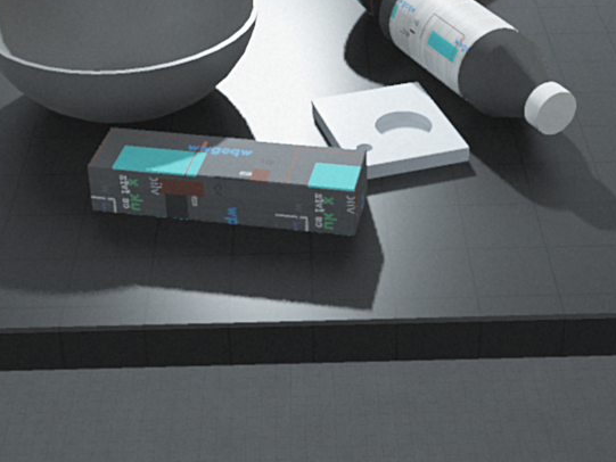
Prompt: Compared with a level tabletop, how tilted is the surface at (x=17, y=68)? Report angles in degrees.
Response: 80

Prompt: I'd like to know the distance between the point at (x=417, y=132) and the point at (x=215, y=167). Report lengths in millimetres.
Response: 153

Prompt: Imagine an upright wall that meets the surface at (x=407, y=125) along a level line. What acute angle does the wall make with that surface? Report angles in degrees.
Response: 89

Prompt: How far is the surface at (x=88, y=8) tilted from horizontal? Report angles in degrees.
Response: 56

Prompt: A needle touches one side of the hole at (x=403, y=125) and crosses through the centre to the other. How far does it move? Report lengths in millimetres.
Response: 37

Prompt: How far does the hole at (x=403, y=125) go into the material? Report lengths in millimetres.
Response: 6

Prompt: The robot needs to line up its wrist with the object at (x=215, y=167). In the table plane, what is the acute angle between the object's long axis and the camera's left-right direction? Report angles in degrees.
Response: 11

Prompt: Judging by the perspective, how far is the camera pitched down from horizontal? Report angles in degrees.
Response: 35

